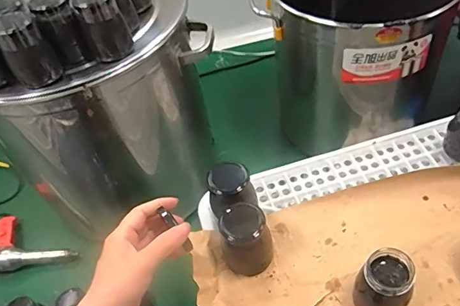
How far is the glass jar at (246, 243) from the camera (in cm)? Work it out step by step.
Endpoints: (247, 202), (247, 276)
True size ≈ 9.9 cm
Apparent size = 276 − 202 = 74 px
Focal length ≈ 420 px
Distance from the camera = focal length × true size / apparent size = 420 × 9.9 / 74 = 56.2 cm
